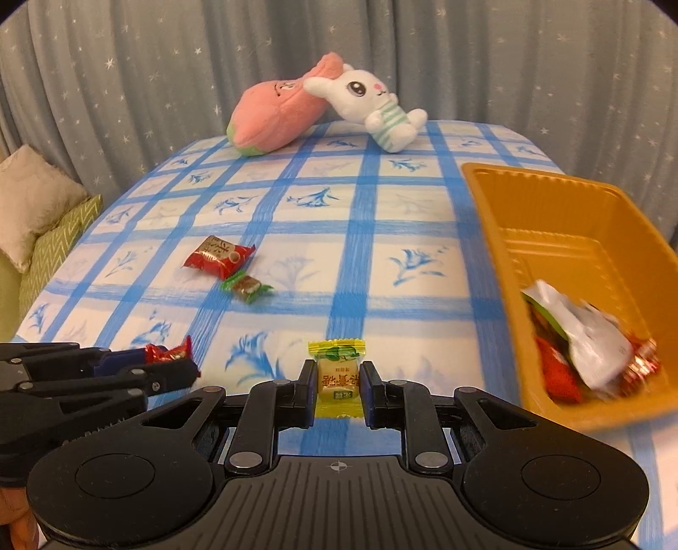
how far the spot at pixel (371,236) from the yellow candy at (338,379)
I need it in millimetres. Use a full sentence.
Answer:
A straight line from the spot at pixel (371,236) to the yellow candy at (338,379) would be 209 mm long.
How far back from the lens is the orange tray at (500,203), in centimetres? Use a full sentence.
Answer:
The orange tray at (500,203) lies at roughly 29.3 cm from the camera.
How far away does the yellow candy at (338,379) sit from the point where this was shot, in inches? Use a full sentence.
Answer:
From the viewpoint of this photo, the yellow candy at (338,379) is 5.3 in away.
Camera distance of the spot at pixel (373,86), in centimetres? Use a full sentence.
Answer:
Seen from the camera, the spot at pixel (373,86) lies at a depth of 41.0 cm.
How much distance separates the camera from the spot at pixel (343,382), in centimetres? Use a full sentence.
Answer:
From where the picture was taken, the spot at pixel (343,382) is about 13.4 cm away.
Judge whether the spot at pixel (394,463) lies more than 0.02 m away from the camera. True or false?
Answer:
True.
